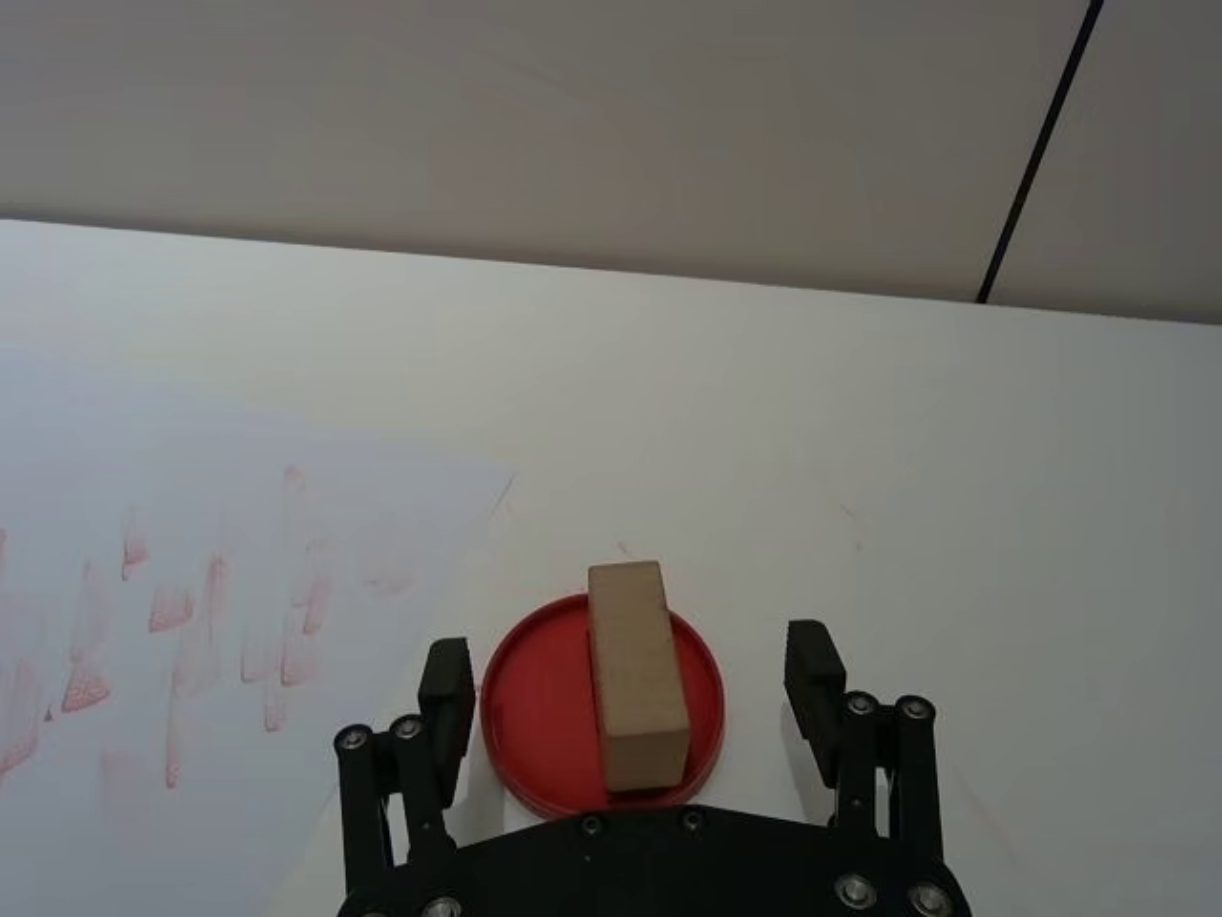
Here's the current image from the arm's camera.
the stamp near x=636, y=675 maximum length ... 56 millimeters
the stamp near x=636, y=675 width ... 20 millimeters
